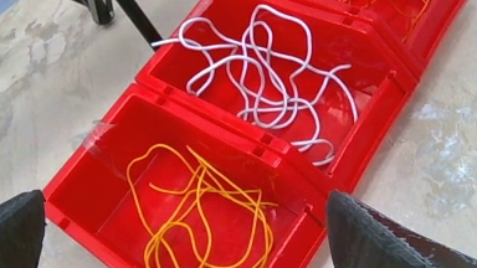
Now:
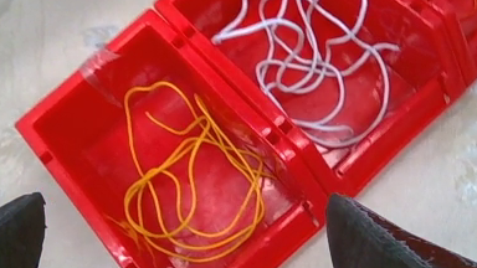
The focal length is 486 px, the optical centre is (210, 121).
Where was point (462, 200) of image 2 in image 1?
[435, 215]
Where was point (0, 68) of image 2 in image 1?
[1, 185]
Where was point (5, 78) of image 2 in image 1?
[5, 192]
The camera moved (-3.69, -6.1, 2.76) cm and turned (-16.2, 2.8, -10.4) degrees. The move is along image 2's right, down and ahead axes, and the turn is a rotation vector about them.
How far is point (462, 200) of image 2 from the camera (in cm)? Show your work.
Match in image 1: (435, 215)
Lens distortion: small
Corrected for the turn = (435, 215) rotated by (16.2, -2.8, 10.4) degrees = (394, 112)
Disparity in y = 112 − 200 = -88 px
Pixels from centre = 112 − 121 = -9 px
Depth = (focal length × move down − pixels from centre × move ahead) ÷ disparity = (486 × (-6.1) − (-9) × 2.76) ÷ (-88) = (-2964.6 − (-24.84)) ÷ (-88) = -2939.76 ÷ (-88) = 33.4 cm
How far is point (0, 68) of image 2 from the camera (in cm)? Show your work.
Match in image 1: (1, 185)
Lens distortion: small
Corrected for the turn = (1, 185) rotated by (16.2, -2.8, 10.4) degrees = (-27, 4)
Disparity in y = 4 − 68 = -64 px
Pixels from centre = 4 − 121 = -117 px
Depth = (focal length × move down − pixels from centre × move ahead) ÷ disparity = (486 × (-6.1) − (-117) × 2.76) ÷ (-64) = (-2964.6 − (-322.92)) ÷ (-64) = -2641.68 ÷ (-64) = 41.3 cm
